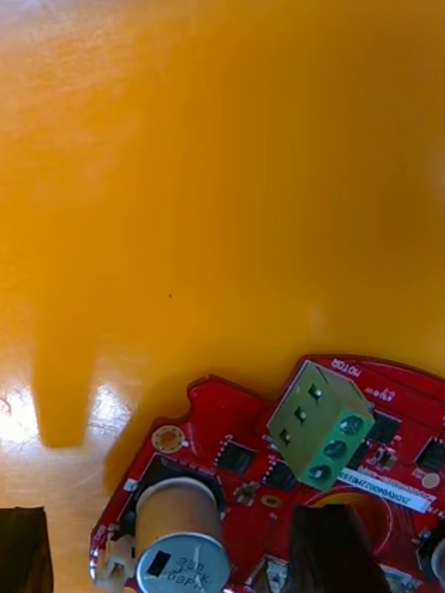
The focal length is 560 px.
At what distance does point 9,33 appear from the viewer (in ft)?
0.250

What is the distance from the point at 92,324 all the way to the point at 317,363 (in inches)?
1.65

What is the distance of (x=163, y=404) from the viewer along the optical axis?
0.362 ft

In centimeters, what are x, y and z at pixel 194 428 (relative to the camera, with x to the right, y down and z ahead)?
(-0.5, 2.5, 10.6)

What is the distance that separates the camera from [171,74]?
81mm

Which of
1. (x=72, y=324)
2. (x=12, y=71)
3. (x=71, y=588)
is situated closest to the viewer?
(x=12, y=71)

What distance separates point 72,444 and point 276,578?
2.00 inches

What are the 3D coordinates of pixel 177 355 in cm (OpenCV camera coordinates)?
(-0.9, 1.1, 10.5)

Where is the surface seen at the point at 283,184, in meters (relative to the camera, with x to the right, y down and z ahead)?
(0.010, -0.018, 0.091)

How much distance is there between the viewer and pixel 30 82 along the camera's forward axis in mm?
80

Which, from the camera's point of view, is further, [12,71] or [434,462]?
[434,462]

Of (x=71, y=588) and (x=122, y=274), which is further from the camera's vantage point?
(x=71, y=588)

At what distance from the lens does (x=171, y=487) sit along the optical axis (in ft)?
0.344

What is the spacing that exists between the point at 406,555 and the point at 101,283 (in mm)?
87

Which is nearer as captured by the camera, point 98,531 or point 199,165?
point 199,165

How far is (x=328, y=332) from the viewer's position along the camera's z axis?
0.105 metres

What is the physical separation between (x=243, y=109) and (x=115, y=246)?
0.031m

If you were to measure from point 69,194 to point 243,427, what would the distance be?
54mm

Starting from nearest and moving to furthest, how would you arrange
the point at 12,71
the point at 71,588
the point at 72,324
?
the point at 12,71
the point at 72,324
the point at 71,588

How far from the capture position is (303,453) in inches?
3.77

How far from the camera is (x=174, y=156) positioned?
87mm

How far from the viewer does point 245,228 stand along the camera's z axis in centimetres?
9.4

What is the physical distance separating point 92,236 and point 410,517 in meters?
0.086
